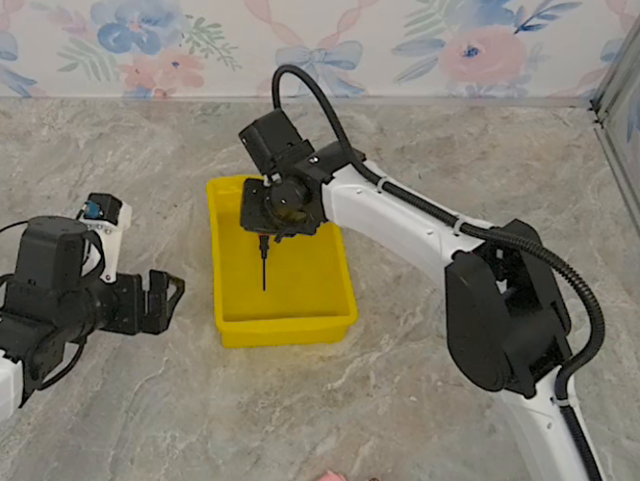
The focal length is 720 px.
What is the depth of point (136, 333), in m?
0.76
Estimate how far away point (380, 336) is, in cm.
95.9
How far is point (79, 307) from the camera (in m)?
0.71
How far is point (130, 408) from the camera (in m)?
0.90
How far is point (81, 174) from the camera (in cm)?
113.0
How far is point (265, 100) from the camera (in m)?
1.25
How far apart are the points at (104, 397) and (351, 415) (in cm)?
31.0
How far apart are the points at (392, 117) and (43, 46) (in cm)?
58.9
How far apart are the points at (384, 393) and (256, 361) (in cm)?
16.7
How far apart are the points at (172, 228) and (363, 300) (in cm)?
29.3
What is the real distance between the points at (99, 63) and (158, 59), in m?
0.10
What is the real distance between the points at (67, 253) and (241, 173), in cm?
49.9
